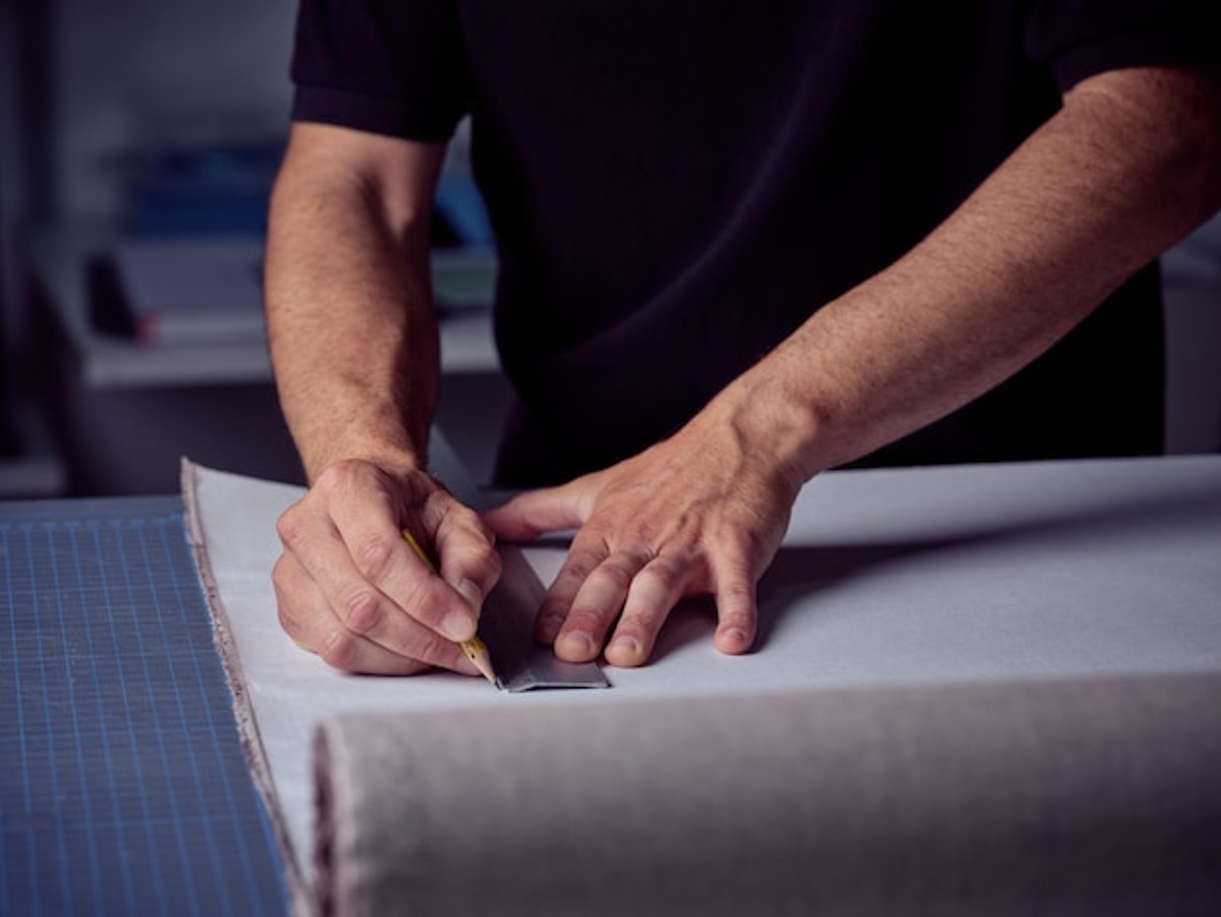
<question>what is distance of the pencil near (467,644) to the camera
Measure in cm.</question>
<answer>Somewhere near 139.6 cm.</answer>
